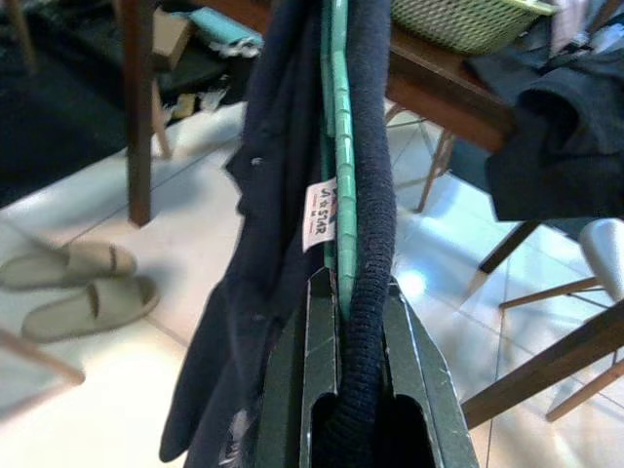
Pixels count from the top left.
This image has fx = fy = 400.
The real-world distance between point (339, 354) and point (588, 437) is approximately 1249 mm.
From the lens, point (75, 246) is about 929 mm away.
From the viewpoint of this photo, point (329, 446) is 65 mm away.
